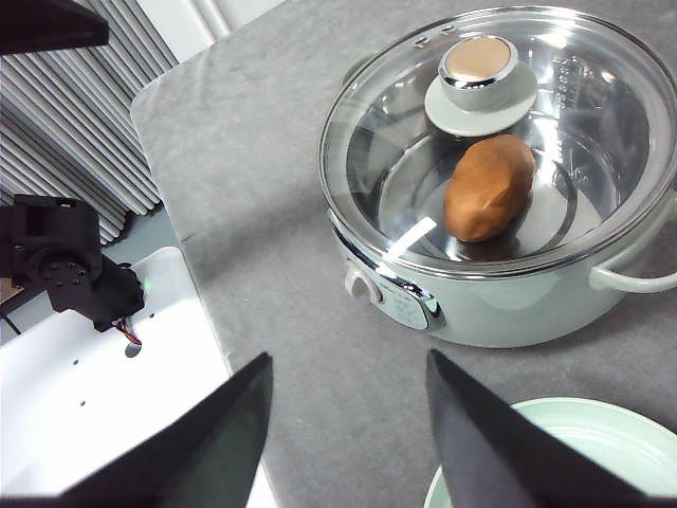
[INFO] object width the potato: 2.5in
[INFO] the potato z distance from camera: 13.8in
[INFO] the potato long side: 3.5in
